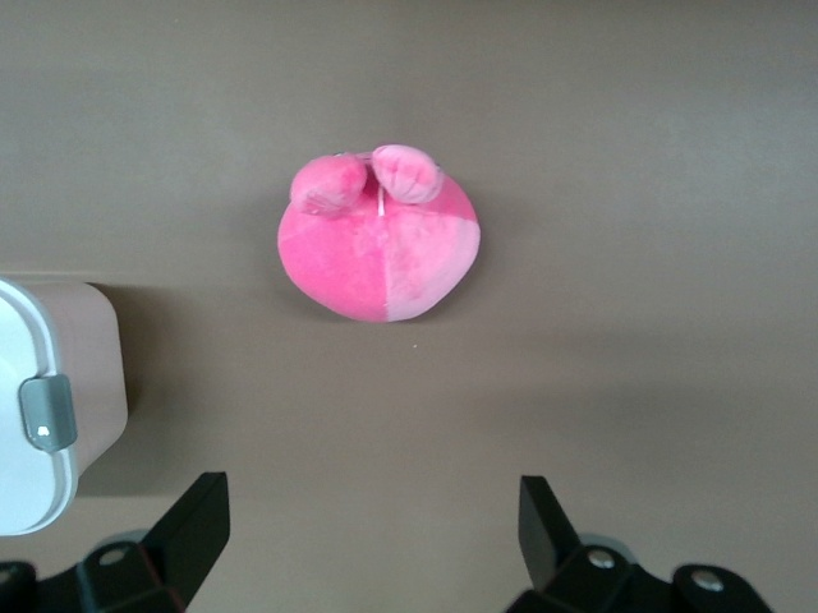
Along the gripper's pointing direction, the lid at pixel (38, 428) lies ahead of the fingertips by 25 centimetres.
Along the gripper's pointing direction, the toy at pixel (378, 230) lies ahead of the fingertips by 25 centimetres.
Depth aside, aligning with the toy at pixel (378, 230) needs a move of 1 centimetre to the left and 9 centimetres up.
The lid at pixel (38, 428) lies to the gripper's left.
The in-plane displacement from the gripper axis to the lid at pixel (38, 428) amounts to 30 centimetres left and 7 centimetres down.
